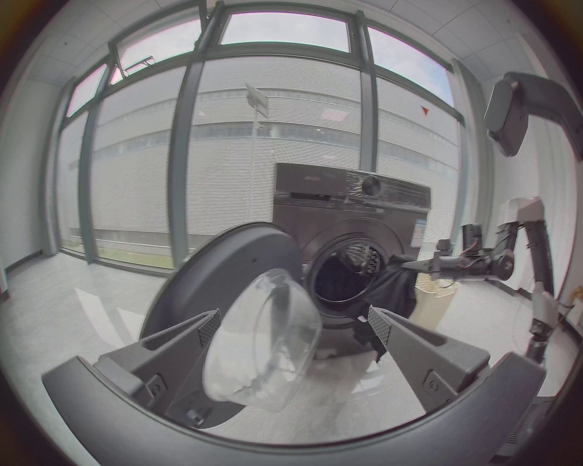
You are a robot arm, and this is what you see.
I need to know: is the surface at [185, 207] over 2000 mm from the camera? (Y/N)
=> N
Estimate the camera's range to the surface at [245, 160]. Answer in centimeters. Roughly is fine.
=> 109 cm
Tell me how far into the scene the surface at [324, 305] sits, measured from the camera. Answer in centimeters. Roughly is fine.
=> 57 cm
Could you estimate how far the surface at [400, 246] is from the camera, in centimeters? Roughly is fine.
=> 51 cm
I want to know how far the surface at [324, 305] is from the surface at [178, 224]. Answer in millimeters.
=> 1178 mm
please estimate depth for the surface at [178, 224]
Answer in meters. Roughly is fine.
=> 1.07 m
